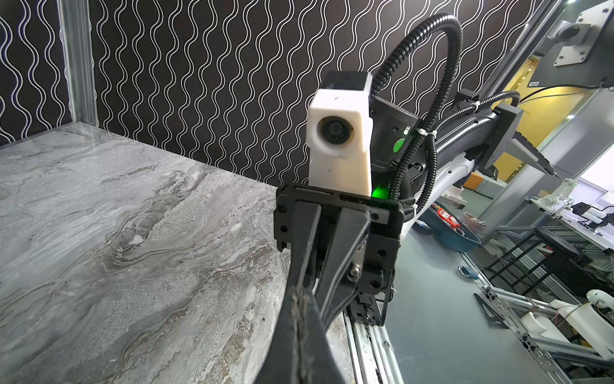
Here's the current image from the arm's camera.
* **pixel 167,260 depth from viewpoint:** 36.9 centimetres
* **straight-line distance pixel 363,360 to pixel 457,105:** 43.1 centimetres
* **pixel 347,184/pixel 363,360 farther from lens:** Pixel 363,360
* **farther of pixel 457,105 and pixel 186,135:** Pixel 186,135
